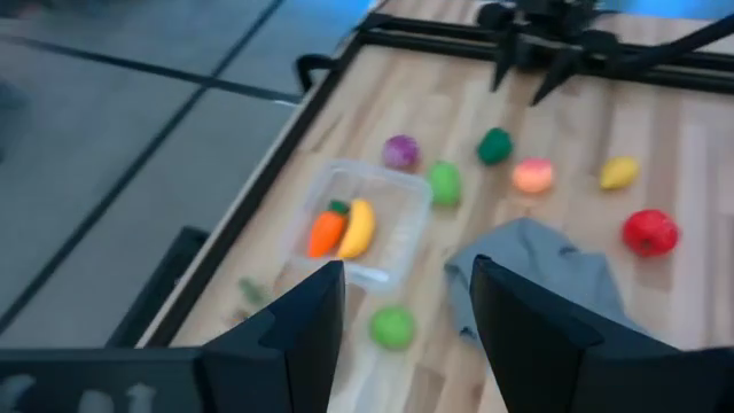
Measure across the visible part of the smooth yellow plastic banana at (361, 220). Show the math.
Physical span ≈ 8.4 cm
Edge pixels: (351, 257), (367, 201)
Apparent span = √((367 − 351)² + (257 − 201)²) = 58 px
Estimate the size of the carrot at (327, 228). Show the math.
Physical span ≈ 8.8 cm
Edge pixels: (313, 257), (341, 202)
Apparent span = √((341 − 313)² + (257 − 202)²) = 62 px
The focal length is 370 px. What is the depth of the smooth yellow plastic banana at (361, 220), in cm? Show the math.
Depth = focal length × physical span ÷ apparent span = 370 × 8.4 ÷ 58 = 53.6 cm
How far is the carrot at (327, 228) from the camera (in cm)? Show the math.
Depth = focal length × physical span ÷ apparent span = 370 × 8.8 ÷ 62 = 52.5 cm
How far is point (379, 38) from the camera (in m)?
0.767
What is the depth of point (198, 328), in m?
0.510
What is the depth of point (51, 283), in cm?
158.7
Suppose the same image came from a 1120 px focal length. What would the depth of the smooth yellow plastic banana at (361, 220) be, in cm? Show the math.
Depth = focal length × physical span ÷ apparent span = 1120 × 8.4 ÷ 58 = 162.2 cm
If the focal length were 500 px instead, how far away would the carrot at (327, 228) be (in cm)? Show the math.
Depth = focal length × physical span ÷ apparent span = 500 × 8.8 ÷ 62 = 71.0 cm
